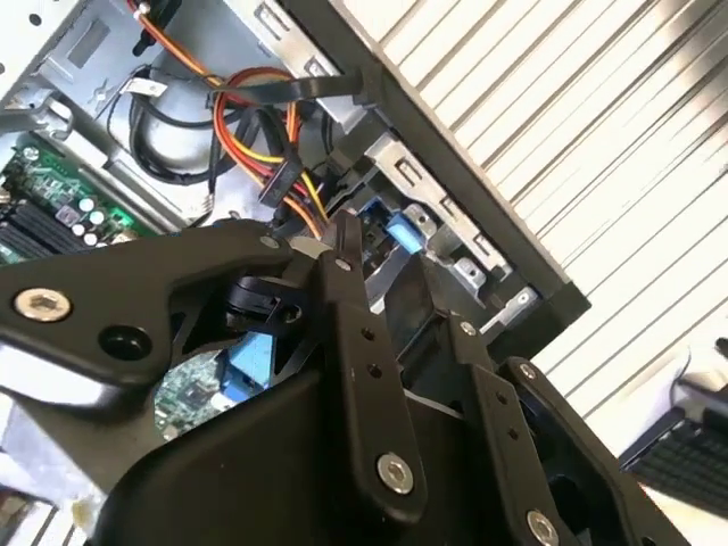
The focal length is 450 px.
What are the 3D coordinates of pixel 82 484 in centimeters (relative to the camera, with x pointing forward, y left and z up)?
(5.8, 3.6, -2.7)

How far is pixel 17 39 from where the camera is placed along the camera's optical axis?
14.4 cm

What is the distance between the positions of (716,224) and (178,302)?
0.48m

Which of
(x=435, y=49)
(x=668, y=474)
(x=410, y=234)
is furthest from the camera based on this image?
(x=668, y=474)

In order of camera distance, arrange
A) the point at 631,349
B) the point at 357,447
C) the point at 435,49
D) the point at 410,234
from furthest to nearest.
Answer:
1. the point at 631,349
2. the point at 435,49
3. the point at 410,234
4. the point at 357,447

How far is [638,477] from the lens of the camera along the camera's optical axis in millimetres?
634

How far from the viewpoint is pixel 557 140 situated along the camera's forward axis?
354 millimetres

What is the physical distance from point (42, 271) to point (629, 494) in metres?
0.11

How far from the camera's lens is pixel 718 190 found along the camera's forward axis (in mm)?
393

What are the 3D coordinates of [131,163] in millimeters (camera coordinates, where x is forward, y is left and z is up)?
(310, 161, 76)

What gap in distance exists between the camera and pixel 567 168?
36.4 cm

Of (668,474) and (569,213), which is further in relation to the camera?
(668,474)

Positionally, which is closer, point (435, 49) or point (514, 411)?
point (514, 411)

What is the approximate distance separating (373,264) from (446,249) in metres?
0.03

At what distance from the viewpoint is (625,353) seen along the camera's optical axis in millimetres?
444

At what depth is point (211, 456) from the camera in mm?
60

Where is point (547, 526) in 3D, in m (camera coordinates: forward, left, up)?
(0.067, -0.028, -0.038)

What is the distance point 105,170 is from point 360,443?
314 mm

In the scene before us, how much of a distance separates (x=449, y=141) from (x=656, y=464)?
0.68 meters

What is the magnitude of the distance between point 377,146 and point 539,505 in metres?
0.13

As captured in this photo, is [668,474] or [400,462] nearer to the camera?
[400,462]

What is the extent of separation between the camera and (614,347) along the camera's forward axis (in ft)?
1.44

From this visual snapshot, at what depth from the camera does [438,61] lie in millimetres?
320
